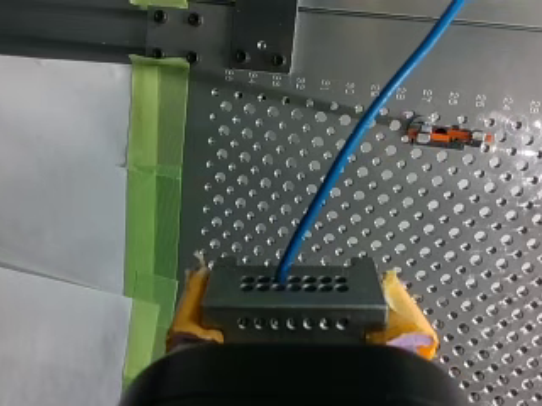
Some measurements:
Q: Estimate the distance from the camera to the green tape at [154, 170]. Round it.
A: 45 cm
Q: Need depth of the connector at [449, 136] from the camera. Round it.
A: 25 cm
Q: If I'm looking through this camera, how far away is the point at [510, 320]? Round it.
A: 42 cm
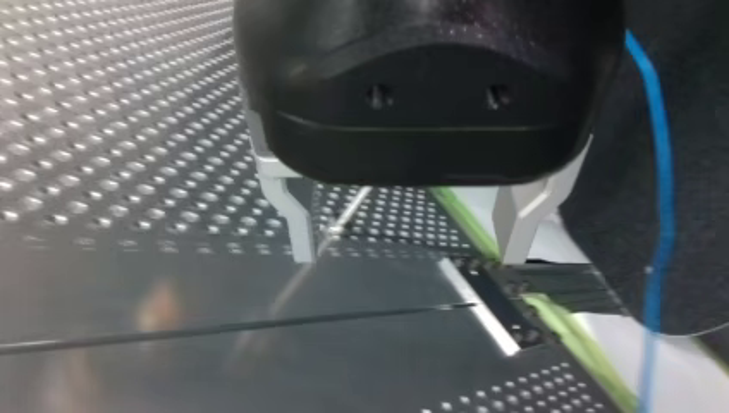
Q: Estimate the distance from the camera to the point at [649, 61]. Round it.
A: 77 cm
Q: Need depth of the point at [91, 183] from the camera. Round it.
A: 27 cm
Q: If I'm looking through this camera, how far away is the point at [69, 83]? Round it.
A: 33 cm
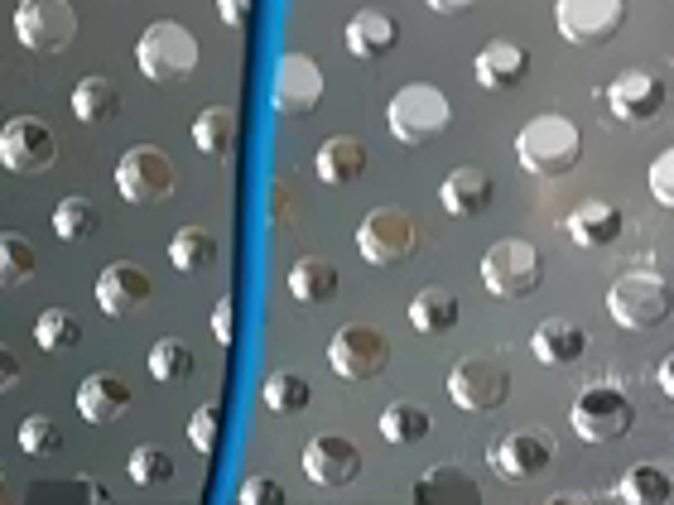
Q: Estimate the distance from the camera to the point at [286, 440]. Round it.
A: 24 cm
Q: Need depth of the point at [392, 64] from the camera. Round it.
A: 22 cm
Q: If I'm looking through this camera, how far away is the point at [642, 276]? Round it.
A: 23 cm
